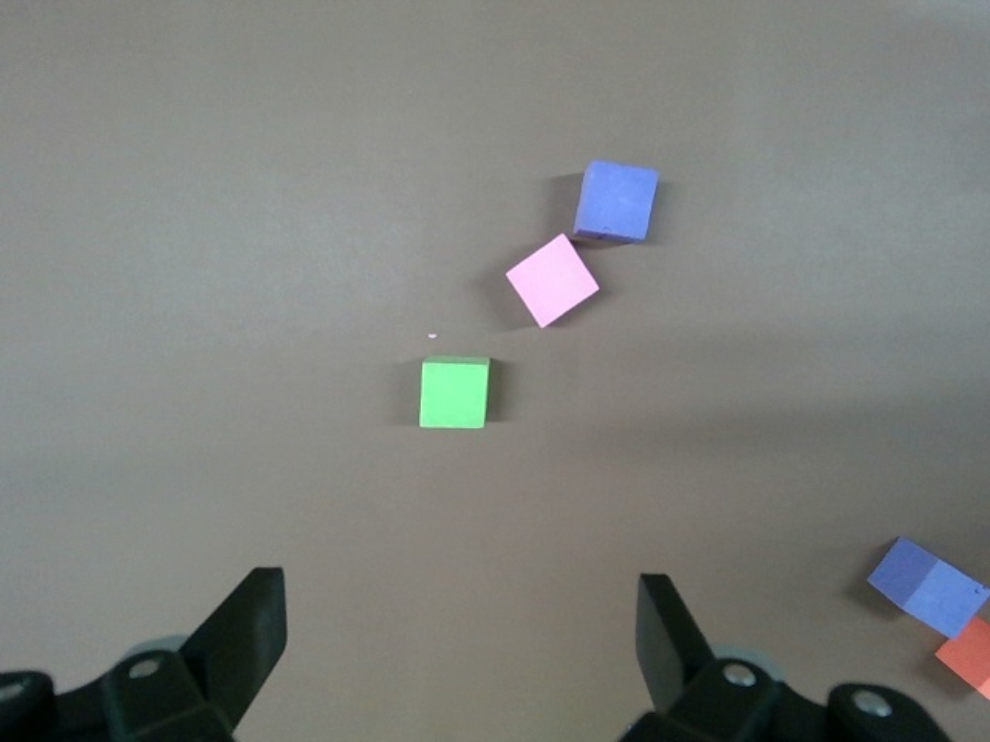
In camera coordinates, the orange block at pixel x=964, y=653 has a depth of 24.2 in.
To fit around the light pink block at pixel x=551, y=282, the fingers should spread 2.4 in.
